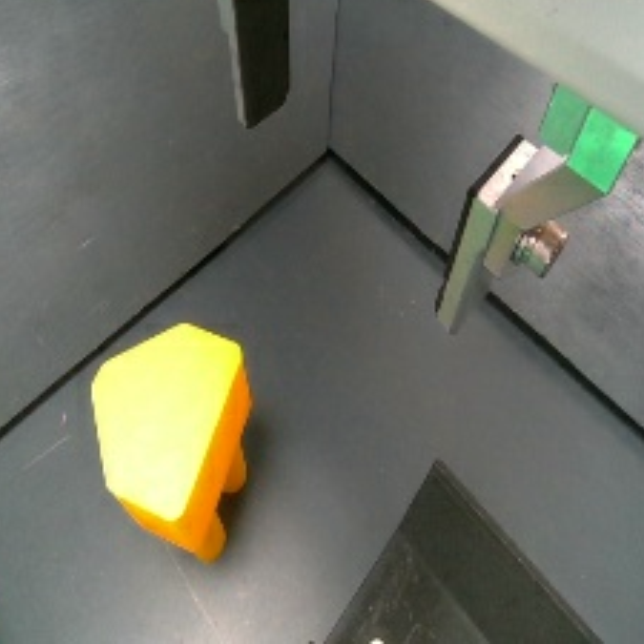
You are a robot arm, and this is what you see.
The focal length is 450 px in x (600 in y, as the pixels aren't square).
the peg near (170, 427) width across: 6.5 cm
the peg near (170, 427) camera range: 18.9 cm
